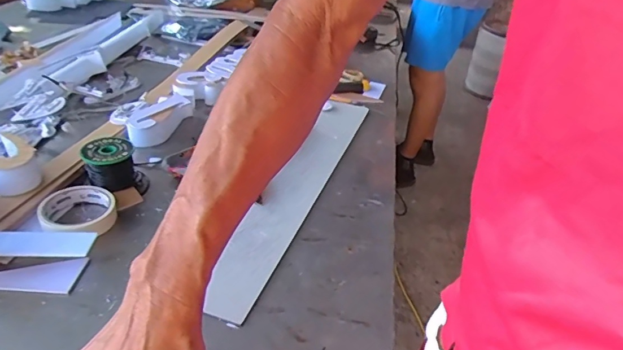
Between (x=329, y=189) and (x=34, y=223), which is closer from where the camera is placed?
(x=34, y=223)

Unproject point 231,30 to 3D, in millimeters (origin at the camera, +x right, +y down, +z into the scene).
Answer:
(-226, -408, 1254)

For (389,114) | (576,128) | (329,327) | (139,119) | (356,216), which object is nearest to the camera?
(576,128)

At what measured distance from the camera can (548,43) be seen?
0.202m

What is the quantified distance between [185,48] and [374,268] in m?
0.895

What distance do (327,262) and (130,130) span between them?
416mm

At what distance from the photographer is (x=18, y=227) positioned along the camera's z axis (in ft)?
1.851

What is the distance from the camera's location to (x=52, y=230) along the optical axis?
0.534 meters

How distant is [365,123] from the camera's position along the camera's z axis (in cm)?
91.8

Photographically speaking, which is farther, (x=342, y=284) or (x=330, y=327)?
(x=342, y=284)

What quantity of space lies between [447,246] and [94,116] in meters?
1.410

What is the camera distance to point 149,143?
0.773 meters

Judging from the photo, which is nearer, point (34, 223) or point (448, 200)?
point (34, 223)

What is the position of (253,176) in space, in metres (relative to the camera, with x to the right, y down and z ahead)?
(-0.043, 0.001, 0.333)

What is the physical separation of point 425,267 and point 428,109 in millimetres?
721

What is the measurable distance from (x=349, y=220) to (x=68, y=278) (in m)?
0.364

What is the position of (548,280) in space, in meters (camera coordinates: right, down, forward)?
(0.111, 0.050, 0.208)

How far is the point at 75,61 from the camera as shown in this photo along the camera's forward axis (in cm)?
96.1

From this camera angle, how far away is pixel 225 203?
1.033 ft

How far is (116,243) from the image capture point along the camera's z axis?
56.1cm

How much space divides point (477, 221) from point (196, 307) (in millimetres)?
189

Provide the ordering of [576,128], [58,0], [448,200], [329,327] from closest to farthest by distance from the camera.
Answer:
1. [576,128]
2. [329,327]
3. [58,0]
4. [448,200]

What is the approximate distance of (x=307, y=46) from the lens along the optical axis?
337mm
